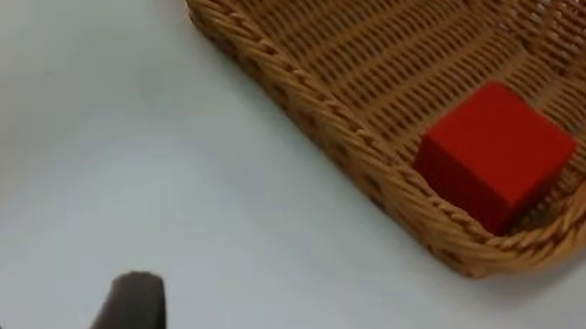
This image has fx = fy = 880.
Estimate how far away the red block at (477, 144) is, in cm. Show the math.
True size ≈ 5.5 cm
Endpoints: (442, 117), (542, 194)
Size in pixels = √((542 − 442)² + (194 − 117)²) = 126 px
Distance from the camera = focal length × true size ÷ size in pixels = 880 × 5.5 ÷ 126 = 38.4 cm
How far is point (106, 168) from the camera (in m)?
0.476
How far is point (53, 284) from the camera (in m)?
0.431
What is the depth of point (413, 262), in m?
0.432
